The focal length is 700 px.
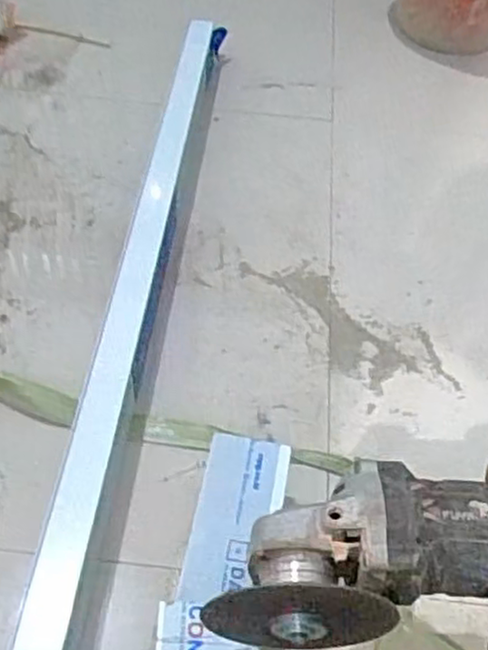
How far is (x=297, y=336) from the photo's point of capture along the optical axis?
26.78 inches

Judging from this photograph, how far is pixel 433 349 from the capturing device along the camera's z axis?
68.6cm

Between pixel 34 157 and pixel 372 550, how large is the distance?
633 millimetres

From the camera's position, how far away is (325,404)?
631mm

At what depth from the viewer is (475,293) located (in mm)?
740

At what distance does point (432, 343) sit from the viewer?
68.9 cm

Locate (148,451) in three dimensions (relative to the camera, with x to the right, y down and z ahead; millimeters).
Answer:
(-81, 107, 586)

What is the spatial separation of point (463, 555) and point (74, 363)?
1.272 feet

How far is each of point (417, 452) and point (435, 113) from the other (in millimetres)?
529

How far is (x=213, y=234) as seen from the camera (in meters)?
0.756

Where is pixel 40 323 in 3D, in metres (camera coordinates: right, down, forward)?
(-0.195, -0.002, 0.662)

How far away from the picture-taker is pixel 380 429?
625 mm

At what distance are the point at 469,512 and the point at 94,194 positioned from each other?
556 mm

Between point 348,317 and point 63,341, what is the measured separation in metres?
0.280

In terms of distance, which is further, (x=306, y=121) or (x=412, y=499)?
(x=306, y=121)

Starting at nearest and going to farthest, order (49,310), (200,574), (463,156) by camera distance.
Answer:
1. (200,574)
2. (49,310)
3. (463,156)

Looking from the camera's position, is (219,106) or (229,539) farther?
(219,106)

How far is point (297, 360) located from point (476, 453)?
18.0 centimetres

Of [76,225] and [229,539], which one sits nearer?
[229,539]

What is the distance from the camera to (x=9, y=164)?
0.797 metres

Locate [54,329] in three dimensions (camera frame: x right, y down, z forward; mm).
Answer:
(-180, 4, 660)

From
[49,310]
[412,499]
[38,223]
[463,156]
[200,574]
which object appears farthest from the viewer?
[463,156]

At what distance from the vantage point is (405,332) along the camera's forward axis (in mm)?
695
